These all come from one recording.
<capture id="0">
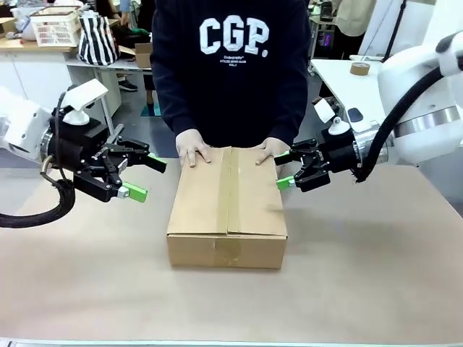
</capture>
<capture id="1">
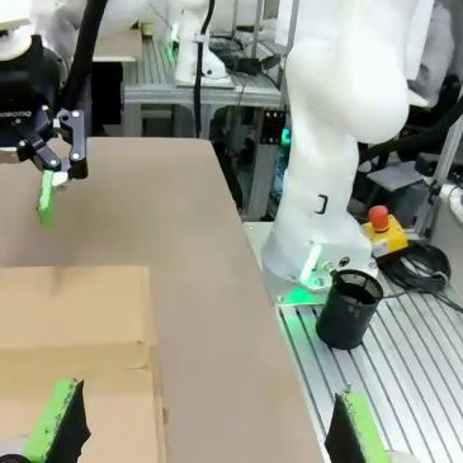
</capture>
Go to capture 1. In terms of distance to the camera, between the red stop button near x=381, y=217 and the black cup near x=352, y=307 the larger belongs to the red stop button.
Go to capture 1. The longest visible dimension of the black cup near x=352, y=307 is 0.125 meters.
